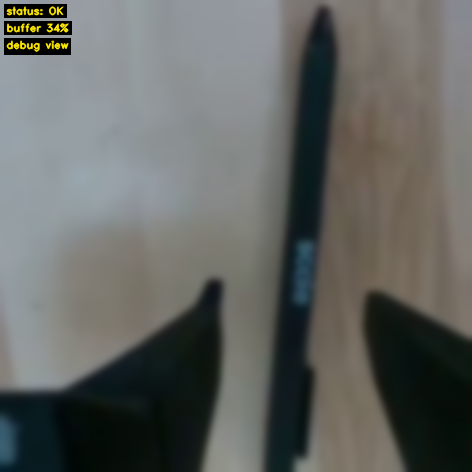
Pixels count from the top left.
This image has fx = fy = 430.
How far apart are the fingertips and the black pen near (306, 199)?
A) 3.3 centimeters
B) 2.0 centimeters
A) 3.3 centimeters
